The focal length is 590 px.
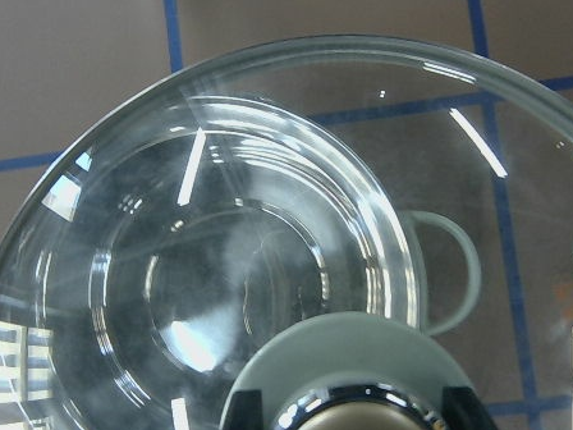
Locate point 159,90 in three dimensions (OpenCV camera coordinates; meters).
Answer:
(-0.046, -0.045, 0.216)

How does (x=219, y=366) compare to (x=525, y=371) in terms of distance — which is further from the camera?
(x=525, y=371)

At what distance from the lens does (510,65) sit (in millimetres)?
430

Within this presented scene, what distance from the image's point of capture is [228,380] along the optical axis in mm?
238

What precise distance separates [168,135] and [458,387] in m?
0.138

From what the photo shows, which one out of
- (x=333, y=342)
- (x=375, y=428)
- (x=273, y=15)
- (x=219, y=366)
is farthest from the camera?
(x=273, y=15)

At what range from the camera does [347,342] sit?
163 mm

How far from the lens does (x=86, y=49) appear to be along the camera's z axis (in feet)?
1.563

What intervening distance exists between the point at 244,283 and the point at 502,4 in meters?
0.312

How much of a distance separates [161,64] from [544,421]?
0.390 metres

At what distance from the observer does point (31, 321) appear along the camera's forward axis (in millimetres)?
222

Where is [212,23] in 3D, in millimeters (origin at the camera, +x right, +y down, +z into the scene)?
(-58, -150, 463)

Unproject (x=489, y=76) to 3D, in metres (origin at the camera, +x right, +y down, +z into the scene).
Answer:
(0.073, -0.050, 0.207)

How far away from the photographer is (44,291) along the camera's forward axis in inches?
8.81

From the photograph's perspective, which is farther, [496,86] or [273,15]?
[273,15]

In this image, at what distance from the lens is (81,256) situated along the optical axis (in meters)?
0.231

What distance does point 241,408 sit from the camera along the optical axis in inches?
5.68

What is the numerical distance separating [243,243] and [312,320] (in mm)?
94

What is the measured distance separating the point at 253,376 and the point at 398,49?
0.124 m

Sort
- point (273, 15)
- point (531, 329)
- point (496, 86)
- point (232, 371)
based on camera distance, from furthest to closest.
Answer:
point (273, 15) → point (531, 329) → point (232, 371) → point (496, 86)

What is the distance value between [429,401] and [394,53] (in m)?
0.121

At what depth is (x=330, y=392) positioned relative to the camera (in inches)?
5.63
